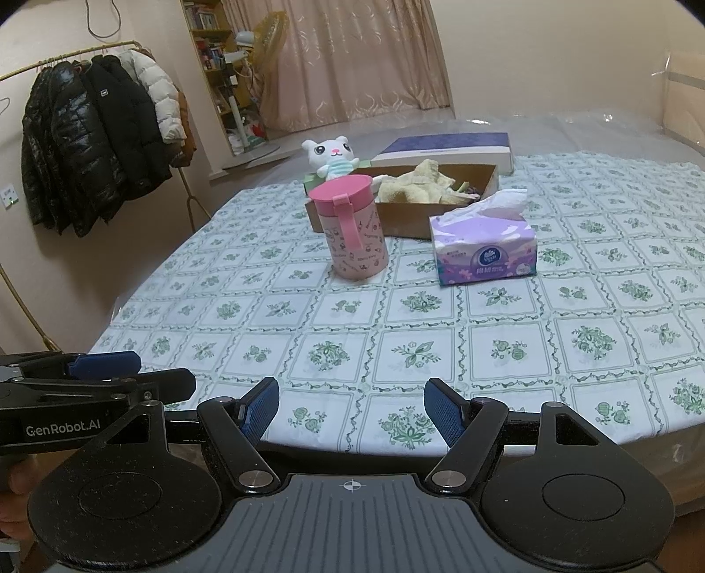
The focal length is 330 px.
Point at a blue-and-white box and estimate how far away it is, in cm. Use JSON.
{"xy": [488, 148], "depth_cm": 69.4}
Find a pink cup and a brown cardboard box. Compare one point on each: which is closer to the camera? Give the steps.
Pink cup: at (346, 207), depth ≈ 42.0 cm
Brown cardboard box: at (402, 219), depth ≈ 53.2 cm
Compare the depths: 42.0 < 53.2
Answer: pink cup
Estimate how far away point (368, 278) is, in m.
0.49
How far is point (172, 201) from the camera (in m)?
1.59
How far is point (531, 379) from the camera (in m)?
0.28
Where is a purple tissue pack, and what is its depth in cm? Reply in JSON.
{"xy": [480, 247], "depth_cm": 38.1}
